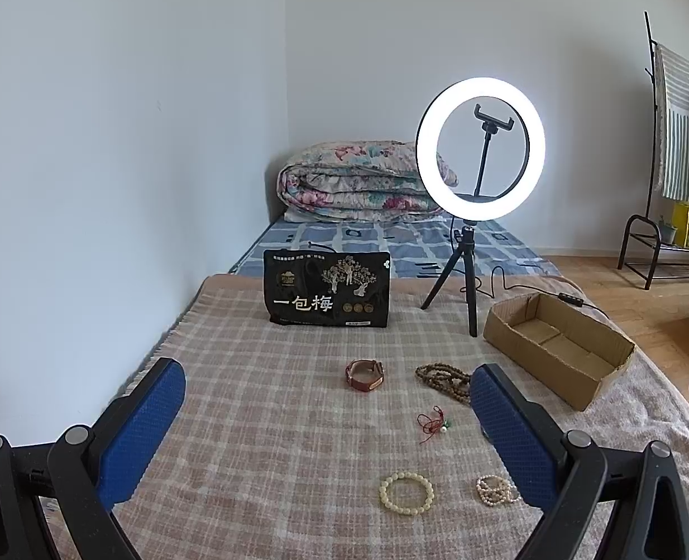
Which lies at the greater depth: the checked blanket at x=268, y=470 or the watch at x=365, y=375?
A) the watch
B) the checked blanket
A

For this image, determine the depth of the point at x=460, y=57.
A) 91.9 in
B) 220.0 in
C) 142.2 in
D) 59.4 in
D

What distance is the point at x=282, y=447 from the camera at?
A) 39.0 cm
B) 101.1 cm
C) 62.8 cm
A

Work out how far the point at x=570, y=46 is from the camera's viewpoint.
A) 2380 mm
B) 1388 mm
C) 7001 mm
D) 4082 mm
B

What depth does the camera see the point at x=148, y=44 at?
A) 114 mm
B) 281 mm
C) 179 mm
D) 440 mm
D

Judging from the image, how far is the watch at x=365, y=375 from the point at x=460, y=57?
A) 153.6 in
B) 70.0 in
B

